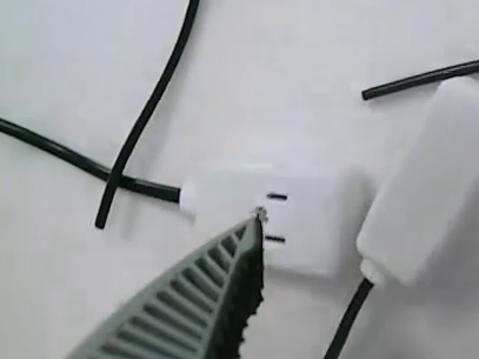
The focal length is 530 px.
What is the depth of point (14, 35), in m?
0.168
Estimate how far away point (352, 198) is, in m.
0.136
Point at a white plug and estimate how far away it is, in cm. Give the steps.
Pixel: (427, 193)
Endpoints: (395, 164), (469, 207)
Size in the image = √((469 - 395)² + (207 - 164)²) = 86 px
Actual size ≈ 2.0 cm
Distance from the camera = focal length × actual size / size in the image = 530 × 2.0 / 86 = 12.3 cm
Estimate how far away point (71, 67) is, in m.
0.162
